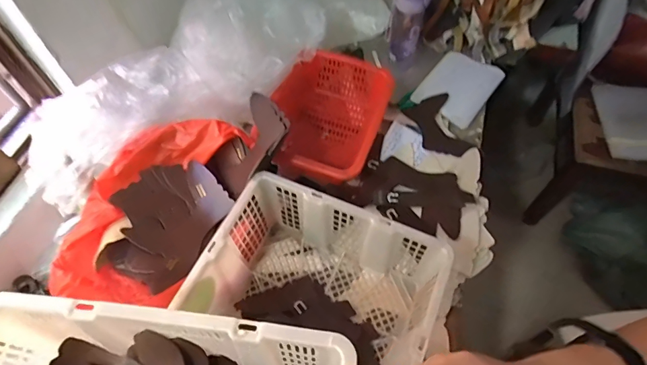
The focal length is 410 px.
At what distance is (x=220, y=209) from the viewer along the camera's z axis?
0.759 m

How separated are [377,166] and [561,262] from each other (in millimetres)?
1040

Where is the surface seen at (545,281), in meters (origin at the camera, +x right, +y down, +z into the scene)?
(0.835, 0.370, 1.547)

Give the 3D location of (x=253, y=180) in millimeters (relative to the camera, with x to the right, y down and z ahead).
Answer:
(-118, -4, 700)

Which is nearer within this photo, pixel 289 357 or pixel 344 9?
pixel 289 357

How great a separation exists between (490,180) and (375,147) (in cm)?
89.2

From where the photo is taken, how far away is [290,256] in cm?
79.6

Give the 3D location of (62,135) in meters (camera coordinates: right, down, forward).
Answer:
(-0.451, -0.081, 0.712)

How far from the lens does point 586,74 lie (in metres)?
1.228

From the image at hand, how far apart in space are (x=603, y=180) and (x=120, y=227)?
1.334 meters

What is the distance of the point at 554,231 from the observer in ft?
5.000

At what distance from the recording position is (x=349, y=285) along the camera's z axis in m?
0.766

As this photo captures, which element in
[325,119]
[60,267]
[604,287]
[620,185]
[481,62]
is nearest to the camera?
[60,267]

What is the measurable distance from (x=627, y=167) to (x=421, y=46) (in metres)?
0.670

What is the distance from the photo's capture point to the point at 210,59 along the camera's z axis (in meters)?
0.748

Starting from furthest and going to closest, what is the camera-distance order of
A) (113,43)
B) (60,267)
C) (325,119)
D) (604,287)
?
1. (604,287)
2. (325,119)
3. (113,43)
4. (60,267)

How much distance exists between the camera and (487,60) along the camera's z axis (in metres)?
1.095

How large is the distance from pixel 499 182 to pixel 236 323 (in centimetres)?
141.1

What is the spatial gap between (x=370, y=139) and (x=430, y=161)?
0.141 m

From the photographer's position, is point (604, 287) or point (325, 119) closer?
point (325, 119)

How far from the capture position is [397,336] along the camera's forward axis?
0.713 m

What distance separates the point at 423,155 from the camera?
885 mm
